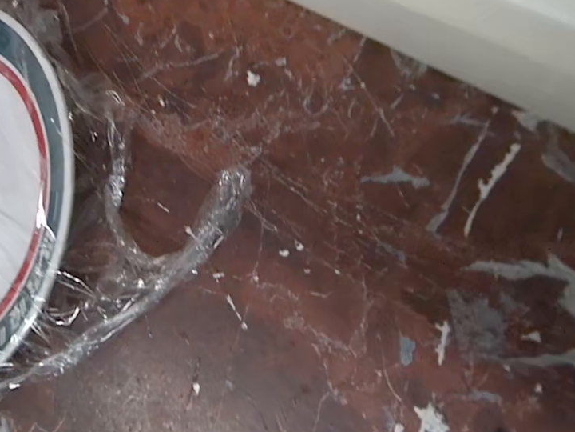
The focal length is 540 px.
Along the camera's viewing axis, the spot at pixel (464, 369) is 186 millimeters out.
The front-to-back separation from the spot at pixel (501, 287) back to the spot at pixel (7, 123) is 53 millimeters.
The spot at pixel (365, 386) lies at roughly 193 millimeters from the camera.
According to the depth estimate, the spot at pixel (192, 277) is 213 millimeters from the camera.
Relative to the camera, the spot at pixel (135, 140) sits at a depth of 227 millimeters.
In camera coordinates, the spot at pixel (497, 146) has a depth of 187 millimeters.
